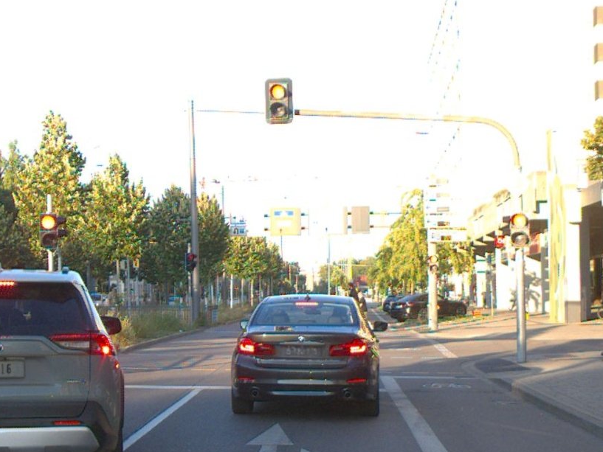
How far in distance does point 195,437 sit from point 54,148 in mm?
24842

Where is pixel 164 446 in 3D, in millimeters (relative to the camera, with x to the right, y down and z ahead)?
(-1325, 2039, 11414)

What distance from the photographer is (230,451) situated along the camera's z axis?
36.8 feet

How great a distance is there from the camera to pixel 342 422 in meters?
13.8

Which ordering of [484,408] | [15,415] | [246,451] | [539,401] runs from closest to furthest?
[15,415], [246,451], [484,408], [539,401]

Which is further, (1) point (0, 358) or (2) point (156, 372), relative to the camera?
(2) point (156, 372)

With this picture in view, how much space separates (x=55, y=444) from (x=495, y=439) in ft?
18.8

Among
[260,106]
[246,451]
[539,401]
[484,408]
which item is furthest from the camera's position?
[260,106]

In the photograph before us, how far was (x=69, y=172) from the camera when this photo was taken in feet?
116

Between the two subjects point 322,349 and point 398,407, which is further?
point 398,407

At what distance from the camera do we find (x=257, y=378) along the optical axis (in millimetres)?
14146

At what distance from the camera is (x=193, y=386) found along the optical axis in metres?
18.4

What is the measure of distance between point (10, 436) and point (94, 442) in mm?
571

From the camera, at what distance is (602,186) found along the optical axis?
1813 inches

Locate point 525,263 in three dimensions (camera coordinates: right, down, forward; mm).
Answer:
(13351, 2151, 71969)

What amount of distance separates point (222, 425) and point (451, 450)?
9.98 ft

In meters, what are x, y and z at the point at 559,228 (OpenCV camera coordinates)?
(11.24, 0.14, 52.63)

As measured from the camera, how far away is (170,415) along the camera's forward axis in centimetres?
1425

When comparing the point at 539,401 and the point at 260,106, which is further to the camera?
the point at 260,106

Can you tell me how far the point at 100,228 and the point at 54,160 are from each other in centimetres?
880

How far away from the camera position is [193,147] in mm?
54867

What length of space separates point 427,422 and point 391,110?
13536mm

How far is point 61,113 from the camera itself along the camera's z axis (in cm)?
3628
